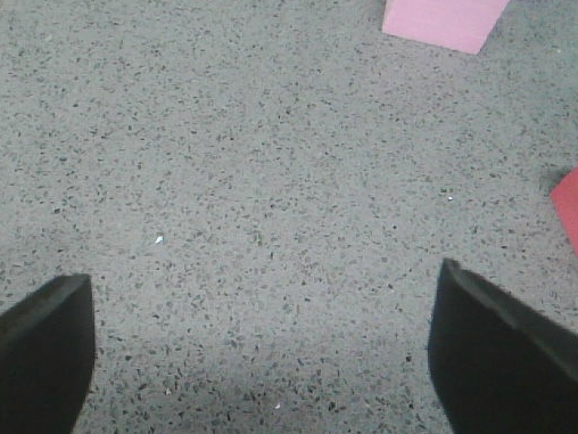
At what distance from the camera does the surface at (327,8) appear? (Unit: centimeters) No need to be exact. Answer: 36 cm
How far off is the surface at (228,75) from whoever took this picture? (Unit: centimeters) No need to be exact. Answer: 32 cm
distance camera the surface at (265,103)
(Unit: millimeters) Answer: 312 mm
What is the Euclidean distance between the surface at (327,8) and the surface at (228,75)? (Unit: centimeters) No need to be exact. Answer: 9 cm
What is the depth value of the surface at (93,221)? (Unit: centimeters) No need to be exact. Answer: 26 cm
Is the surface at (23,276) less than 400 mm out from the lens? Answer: yes
